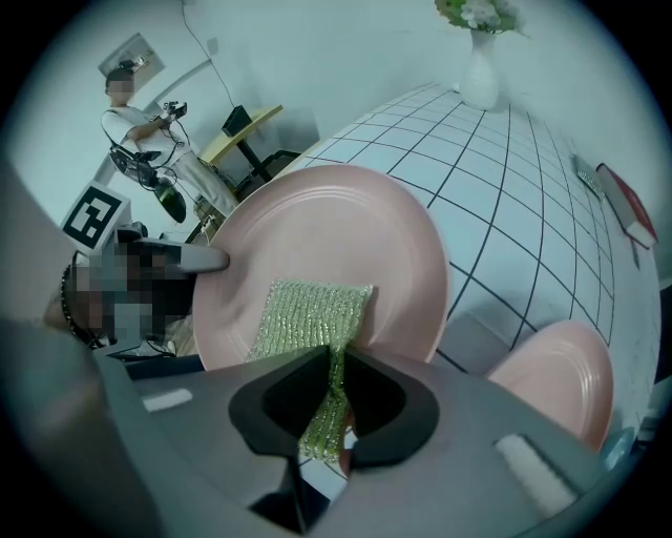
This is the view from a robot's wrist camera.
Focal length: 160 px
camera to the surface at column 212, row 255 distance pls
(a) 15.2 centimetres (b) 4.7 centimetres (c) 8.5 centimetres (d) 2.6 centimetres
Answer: a
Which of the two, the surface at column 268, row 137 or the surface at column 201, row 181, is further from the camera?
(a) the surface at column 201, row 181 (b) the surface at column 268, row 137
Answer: b
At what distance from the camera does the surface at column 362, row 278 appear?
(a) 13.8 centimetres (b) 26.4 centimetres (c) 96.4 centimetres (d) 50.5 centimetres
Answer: a
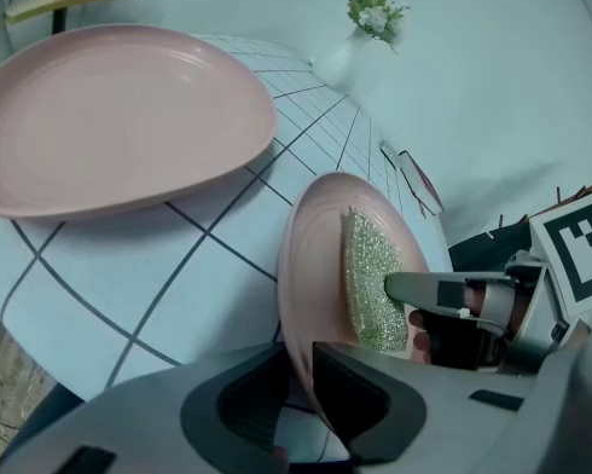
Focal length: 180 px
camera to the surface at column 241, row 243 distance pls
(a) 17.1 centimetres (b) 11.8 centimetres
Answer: b
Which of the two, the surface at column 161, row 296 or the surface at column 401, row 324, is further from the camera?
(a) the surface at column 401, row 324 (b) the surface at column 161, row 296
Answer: a
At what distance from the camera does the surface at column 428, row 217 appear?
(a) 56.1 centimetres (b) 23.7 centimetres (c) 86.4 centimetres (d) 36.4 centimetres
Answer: a
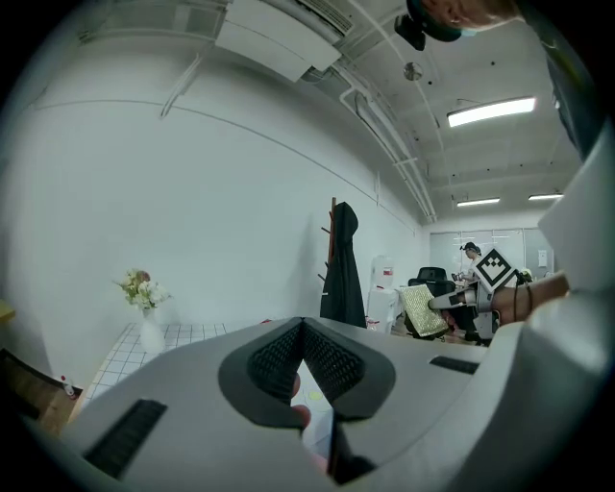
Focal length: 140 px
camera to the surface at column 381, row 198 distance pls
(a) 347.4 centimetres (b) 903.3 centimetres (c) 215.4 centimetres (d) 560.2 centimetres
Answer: c
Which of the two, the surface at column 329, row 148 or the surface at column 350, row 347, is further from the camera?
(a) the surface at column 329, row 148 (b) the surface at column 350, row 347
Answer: a
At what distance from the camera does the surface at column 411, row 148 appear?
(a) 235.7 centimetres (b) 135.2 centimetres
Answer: a
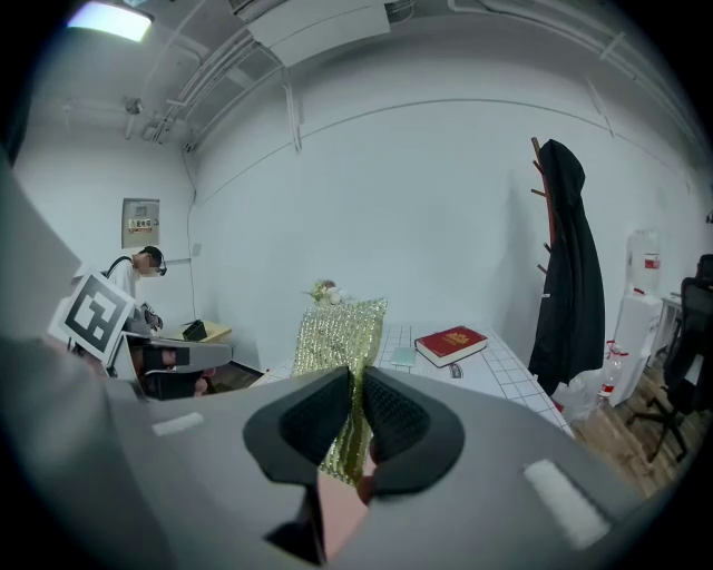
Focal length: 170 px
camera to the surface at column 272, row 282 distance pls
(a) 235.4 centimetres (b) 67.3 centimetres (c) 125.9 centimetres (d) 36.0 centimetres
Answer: c
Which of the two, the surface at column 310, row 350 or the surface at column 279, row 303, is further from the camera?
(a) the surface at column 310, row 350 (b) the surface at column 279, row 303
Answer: b
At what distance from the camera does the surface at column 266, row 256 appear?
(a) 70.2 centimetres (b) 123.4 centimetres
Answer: b
